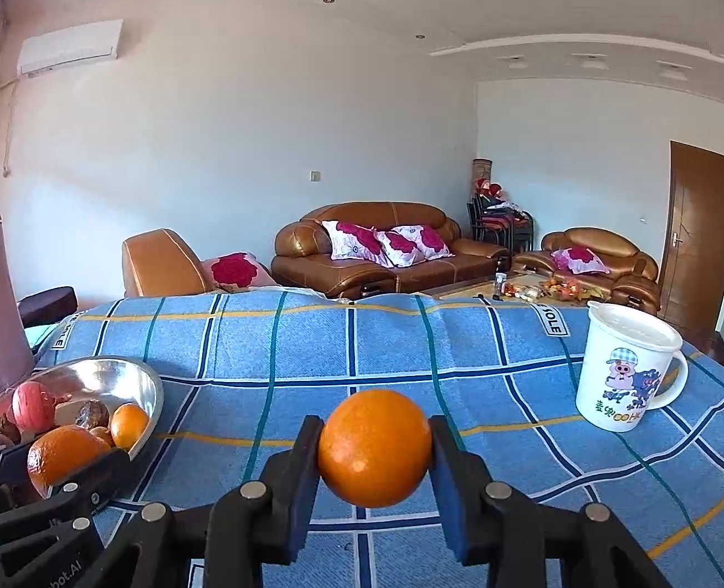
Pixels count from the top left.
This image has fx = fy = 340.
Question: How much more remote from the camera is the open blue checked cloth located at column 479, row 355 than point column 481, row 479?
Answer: 0.26 m

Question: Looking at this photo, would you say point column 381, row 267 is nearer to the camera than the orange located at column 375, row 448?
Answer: no

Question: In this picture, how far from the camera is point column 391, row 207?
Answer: 3.20 m

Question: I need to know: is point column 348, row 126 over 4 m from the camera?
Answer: no

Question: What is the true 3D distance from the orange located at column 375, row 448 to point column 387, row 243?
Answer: 2.60 m

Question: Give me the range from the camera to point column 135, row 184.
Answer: 1.91 m

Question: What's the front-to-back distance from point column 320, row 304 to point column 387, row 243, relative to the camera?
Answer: 2.28 m

